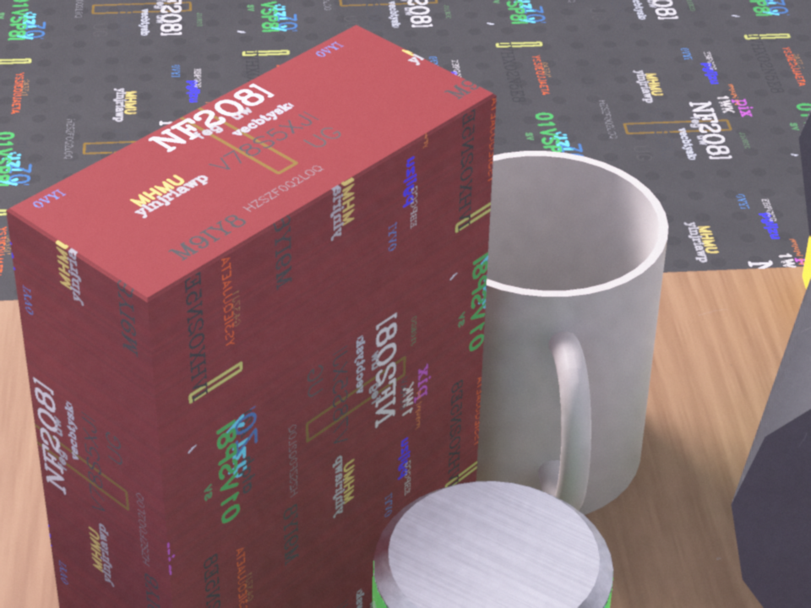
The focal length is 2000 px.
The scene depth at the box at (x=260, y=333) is 22.2 inches.
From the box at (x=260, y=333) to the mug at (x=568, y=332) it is 5.8 inches.
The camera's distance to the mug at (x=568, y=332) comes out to 26.5 inches.
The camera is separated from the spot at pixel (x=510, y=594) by 21.1 inches.
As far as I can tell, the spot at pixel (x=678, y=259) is 95.5 inches from the camera.
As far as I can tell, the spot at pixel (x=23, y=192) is 99.0 inches from the camera.
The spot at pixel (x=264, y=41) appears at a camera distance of 110.5 inches.
